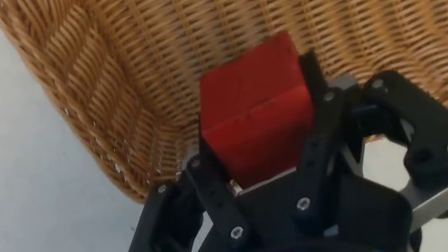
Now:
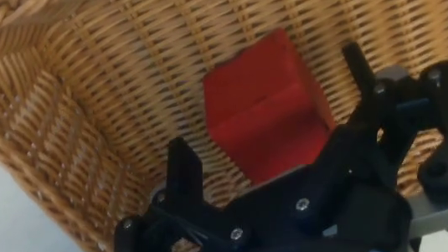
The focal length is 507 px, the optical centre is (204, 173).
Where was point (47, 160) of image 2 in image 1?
[76, 80]
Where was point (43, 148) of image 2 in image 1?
[73, 70]
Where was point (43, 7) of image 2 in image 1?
out of view
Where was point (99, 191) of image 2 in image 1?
[119, 117]
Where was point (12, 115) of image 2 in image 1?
[49, 36]
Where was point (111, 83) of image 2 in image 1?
[134, 19]
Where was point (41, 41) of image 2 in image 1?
out of view
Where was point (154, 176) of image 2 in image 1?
[167, 112]
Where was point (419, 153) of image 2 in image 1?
hidden
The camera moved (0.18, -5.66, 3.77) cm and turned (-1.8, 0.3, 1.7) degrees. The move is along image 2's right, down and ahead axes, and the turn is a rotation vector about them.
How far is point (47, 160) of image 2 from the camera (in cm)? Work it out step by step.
Same point in image 1: (76, 80)
Lens distortion: small
Corrected for the turn = (76, 80) rotated by (1.8, -0.3, -1.7) degrees = (69, 67)
Disparity in y = 67 - 160 = -93 px
Pixels from centre = 67 - 173 = -106 px
Depth = (focal length * move down - pixels from centre * move ahead) / disparity = (507 * (-5.66) - (-106) * 3.77) / (-93) = (-2869.62 - (-399.62)) / (-93) = -2470 / (-93) = 26.6 cm
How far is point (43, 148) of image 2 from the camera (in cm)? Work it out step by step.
Same point in image 1: (73, 70)
Lens distortion: small
Corrected for the turn = (73, 70) rotated by (1.8, -0.3, -1.7) degrees = (66, 57)
Disparity in y = 57 - 148 = -91 px
Pixels from centre = 57 - 173 = -116 px
Depth = (focal length * move down - pixels from centre * move ahead) / disparity = (507 * (-5.66) - (-116) * 3.77) / (-91) = (-2869.62 - (-437.32)) / (-91) = -2432.3 / (-91) = 26.7 cm
